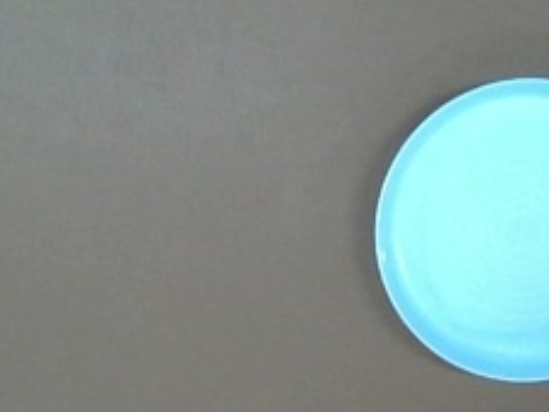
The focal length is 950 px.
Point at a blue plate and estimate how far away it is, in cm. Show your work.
Pixel: (530, 208)
Opposite edges: (528, 79), (528, 381)
Span in the image = 381 - 79 = 302 px
True span ≈ 18.6 cm
Distance from the camera = focal length * true span / span in the image = 950 * 18.6 / 302 = 58.5 cm
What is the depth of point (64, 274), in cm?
60.9
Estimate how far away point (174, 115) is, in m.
0.589
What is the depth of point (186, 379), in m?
0.620
